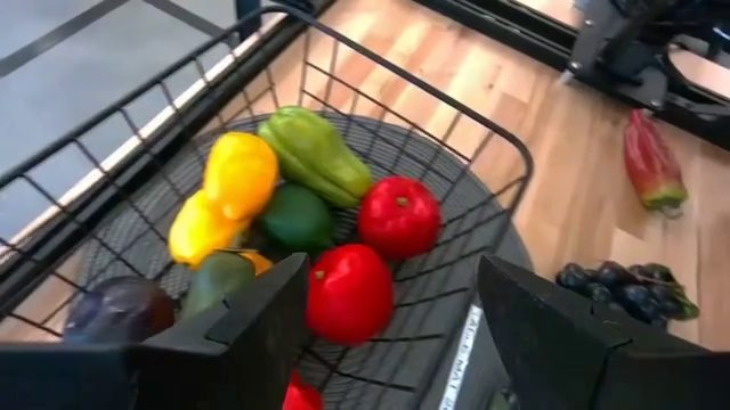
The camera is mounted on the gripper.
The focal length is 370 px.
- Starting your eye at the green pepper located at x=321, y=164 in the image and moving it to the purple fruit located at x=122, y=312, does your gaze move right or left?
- left
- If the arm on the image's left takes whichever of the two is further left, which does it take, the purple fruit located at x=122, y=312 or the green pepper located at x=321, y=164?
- the purple fruit
